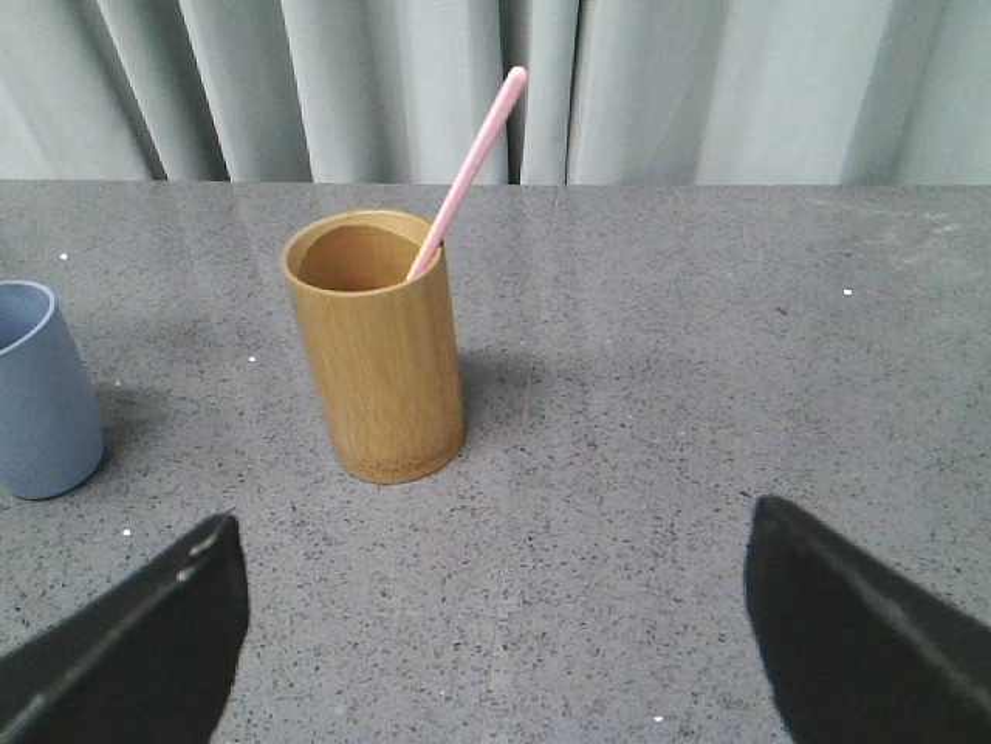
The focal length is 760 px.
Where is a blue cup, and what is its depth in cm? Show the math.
Location: (50, 414)
Edge pixels: (51, 292), (51, 495)
Size in pixels = 495 - 292 = 203 px
Real size ≈ 11.4 cm
Distance = focal length · real size / size in pixels = 760 · 11.4 / 203 = 42.7 cm
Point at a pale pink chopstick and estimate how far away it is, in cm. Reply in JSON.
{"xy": [514, 84], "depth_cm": 31.3}
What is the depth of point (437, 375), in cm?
39.1
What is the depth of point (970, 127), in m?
0.643
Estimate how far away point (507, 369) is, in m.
0.498
